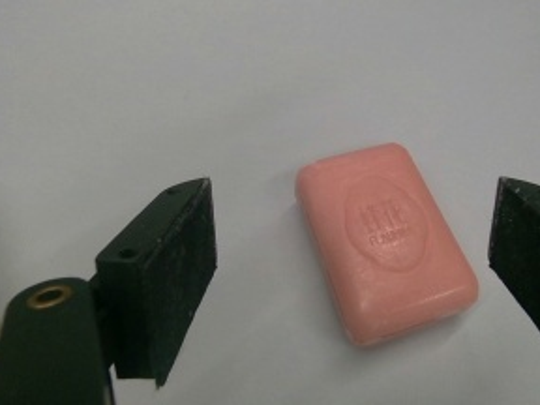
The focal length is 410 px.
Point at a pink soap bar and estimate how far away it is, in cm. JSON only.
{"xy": [394, 265], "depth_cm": 15.3}
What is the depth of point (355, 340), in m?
0.148
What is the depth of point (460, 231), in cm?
19.3
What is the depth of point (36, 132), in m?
0.213
